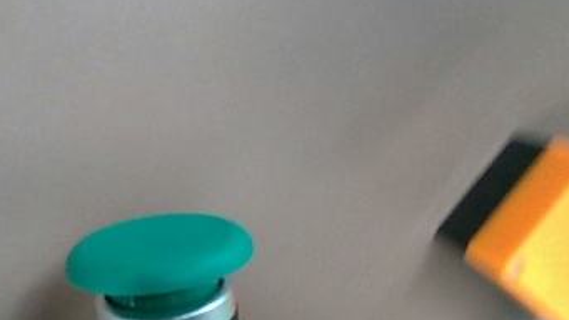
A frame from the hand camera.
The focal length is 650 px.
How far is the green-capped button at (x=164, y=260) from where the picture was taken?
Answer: The green-capped button at (x=164, y=260) sits about 5.2 in away.
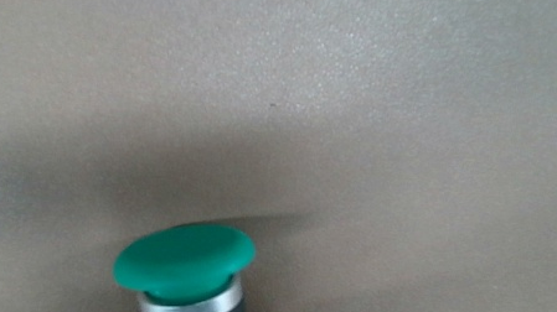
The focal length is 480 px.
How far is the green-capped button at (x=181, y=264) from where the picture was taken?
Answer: The green-capped button at (x=181, y=264) sits about 5.0 in away.
